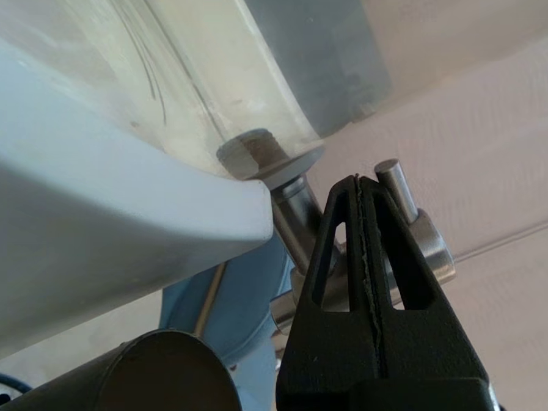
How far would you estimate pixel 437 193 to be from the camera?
111.4cm

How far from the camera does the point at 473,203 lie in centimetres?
110.4

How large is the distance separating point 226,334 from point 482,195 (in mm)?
820

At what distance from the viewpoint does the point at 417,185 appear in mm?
1115

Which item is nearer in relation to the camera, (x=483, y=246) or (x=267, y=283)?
(x=267, y=283)

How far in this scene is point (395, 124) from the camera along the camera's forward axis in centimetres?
106.0

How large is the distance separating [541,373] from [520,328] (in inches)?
8.19

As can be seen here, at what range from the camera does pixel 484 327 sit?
1228 millimetres

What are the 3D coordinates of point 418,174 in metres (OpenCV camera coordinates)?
(0.413, -0.087, 1.100)

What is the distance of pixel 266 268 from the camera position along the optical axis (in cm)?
75.7

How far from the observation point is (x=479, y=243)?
1140 millimetres

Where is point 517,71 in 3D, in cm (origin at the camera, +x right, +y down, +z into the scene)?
(63.4, -35.1, 96.7)

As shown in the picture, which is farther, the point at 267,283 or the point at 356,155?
the point at 356,155

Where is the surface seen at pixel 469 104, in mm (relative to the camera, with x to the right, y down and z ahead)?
(525, -273, 1015)

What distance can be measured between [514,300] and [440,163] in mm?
522

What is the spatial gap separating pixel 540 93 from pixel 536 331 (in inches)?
30.13

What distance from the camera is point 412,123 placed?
1059mm

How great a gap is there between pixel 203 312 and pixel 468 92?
857 mm

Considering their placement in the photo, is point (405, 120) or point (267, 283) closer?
point (267, 283)

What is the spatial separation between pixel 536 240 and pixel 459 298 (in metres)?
0.29

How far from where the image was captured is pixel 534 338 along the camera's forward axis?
121.3 centimetres
